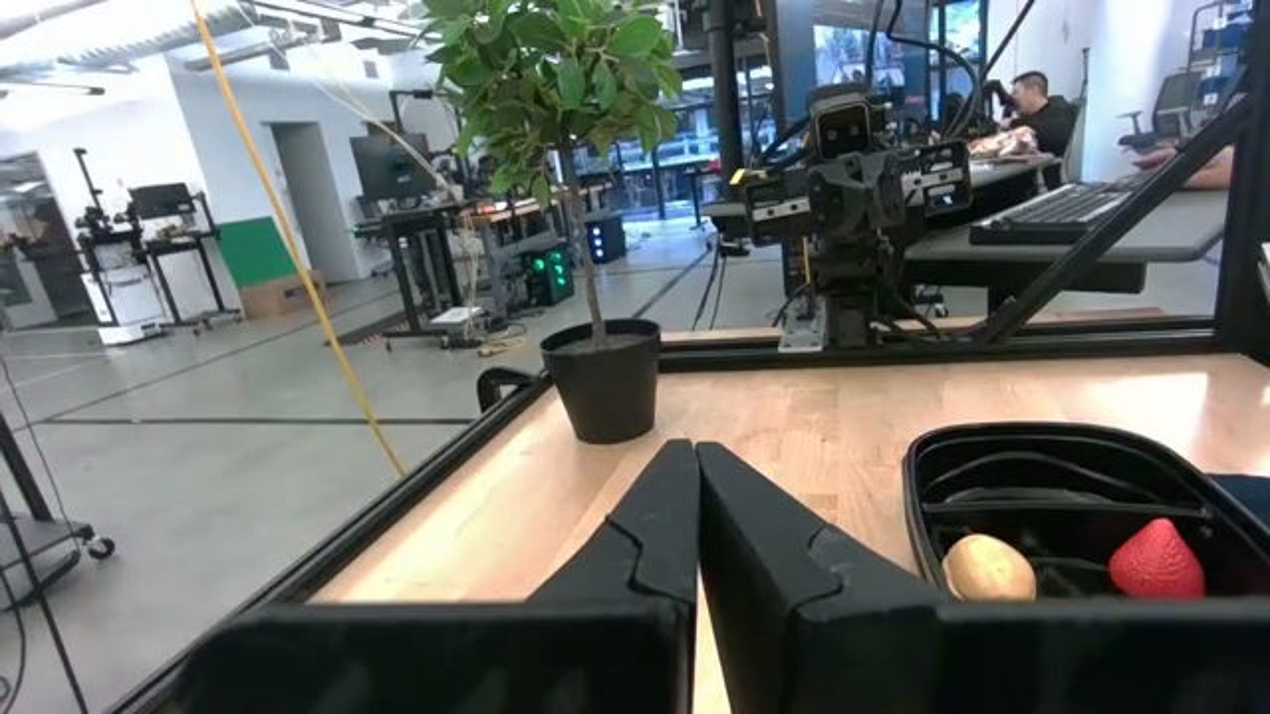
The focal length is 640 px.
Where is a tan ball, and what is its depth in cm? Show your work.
Position in the image: (987, 566)
Endpoints: (941, 567), (1032, 567)
Size in pixels = 1032 - 941 = 91 px
Actual size ≈ 4.5 cm
Depth = focal length × actual size / size in pixels = 640 × 4.5 / 91 = 31.6 cm
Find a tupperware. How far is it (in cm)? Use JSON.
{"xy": [1072, 478], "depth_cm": 40.0}
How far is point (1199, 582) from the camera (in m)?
0.316
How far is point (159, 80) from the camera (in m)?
5.778
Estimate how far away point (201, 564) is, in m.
2.178
